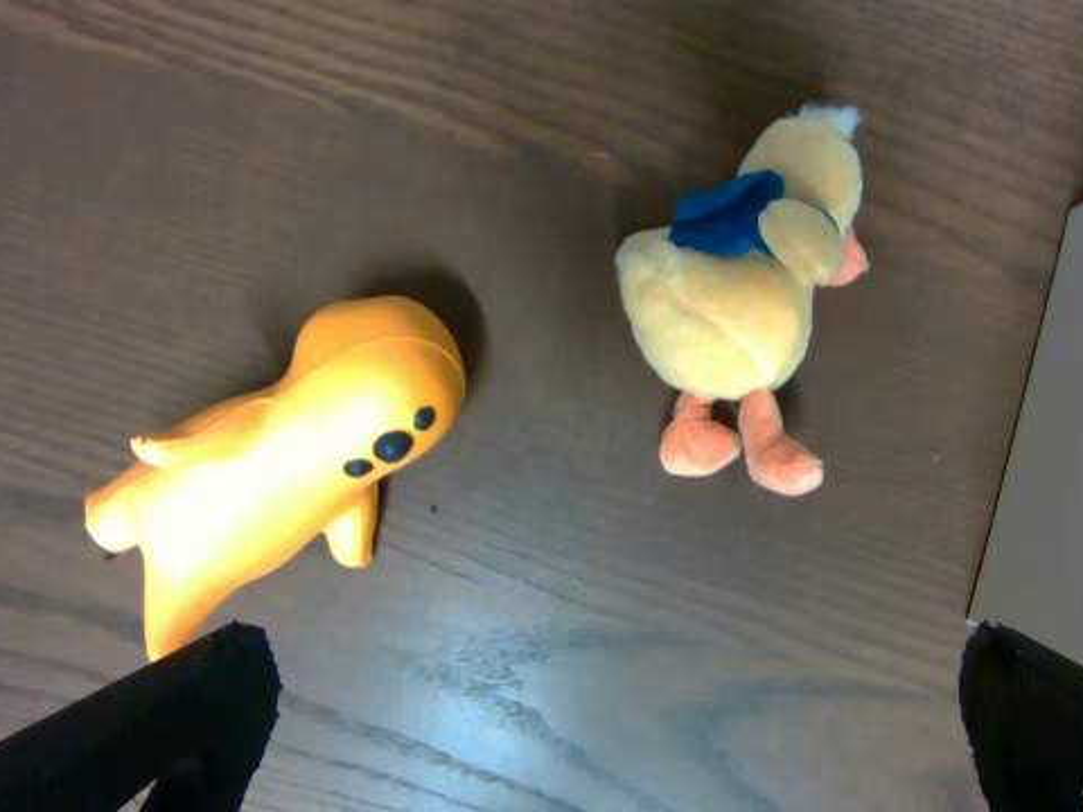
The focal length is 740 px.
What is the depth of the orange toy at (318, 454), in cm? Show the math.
Physical size ≈ 13.0 cm
Edge pixels: (144, 576), (459, 357)
Size in pixels = √((459 − 144)² + (576 − 357)²) = 384 px
Distance from the camera = focal length × physical size ÷ size in pixels = 740 × 13.0 ÷ 384 = 25.1 cm
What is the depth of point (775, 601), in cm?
30.9
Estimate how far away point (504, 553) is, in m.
0.307
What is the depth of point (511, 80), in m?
0.315
